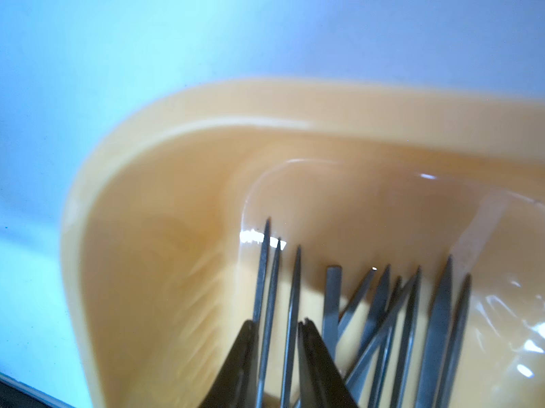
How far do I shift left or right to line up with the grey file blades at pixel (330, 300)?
Roughly 0.026 meters right.
